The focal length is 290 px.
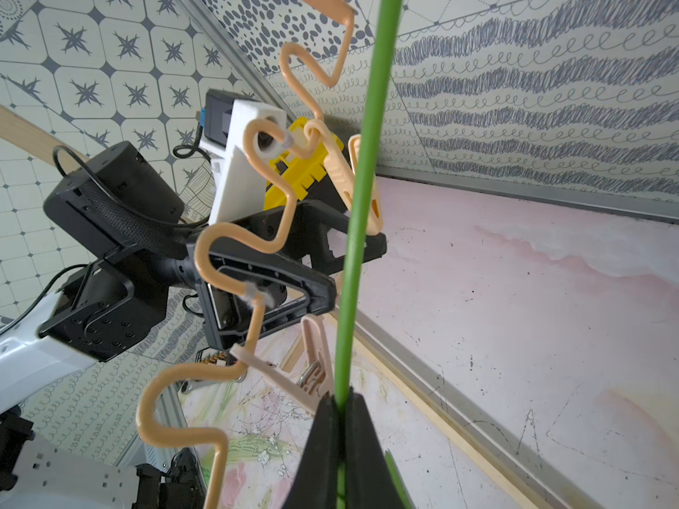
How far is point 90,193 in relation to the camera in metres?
0.189

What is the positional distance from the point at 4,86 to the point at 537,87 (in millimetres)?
802

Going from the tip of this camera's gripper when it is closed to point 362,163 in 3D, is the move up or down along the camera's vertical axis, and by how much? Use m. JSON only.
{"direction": "up", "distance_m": 0.069}

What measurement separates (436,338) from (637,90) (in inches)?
13.68

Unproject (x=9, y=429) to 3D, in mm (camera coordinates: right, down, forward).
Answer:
(-381, 188, 330)

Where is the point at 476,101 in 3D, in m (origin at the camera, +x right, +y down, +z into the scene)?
(0.194, -0.203, 0.402)

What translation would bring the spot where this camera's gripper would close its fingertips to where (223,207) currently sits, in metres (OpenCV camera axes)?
(-0.083, -0.080, 0.106)

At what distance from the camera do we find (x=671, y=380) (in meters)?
0.290

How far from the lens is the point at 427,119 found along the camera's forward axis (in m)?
0.488

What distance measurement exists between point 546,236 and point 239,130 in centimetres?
43.5

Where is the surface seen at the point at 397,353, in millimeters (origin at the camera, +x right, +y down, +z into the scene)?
(93, 148, 462)

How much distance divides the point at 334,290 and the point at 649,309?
0.390 meters

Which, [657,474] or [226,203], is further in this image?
[657,474]

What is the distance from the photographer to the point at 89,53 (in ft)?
1.674

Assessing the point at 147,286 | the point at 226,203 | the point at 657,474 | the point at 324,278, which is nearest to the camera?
the point at 324,278

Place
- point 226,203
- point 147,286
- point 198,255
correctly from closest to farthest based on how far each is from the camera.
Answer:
point 198,255 → point 226,203 → point 147,286

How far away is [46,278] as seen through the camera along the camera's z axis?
0.561 meters

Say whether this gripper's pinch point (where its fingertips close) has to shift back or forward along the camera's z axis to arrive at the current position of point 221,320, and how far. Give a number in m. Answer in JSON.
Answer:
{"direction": "forward", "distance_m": 0.069}

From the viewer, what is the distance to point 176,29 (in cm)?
58.1

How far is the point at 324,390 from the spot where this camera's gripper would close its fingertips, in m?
0.066

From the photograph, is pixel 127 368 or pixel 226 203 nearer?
pixel 226 203

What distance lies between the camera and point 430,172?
1.997 feet

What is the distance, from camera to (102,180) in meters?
0.190

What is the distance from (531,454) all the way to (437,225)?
330 mm

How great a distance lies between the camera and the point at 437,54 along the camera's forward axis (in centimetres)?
37.9

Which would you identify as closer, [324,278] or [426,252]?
[324,278]

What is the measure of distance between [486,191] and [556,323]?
24.4 centimetres
